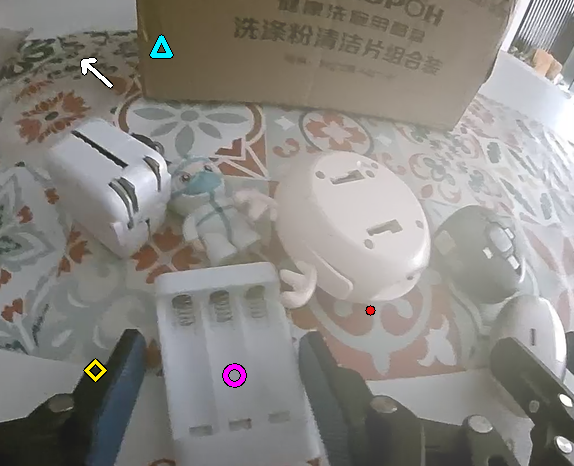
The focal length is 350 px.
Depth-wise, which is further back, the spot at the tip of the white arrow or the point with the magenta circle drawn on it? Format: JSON {"result": "spot at the tip of the white arrow"}
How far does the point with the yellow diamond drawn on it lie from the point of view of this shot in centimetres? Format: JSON {"result_cm": 8.1}
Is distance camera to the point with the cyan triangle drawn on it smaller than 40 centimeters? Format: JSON {"result": true}
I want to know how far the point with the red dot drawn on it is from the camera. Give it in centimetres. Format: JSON {"result_cm": 14.5}
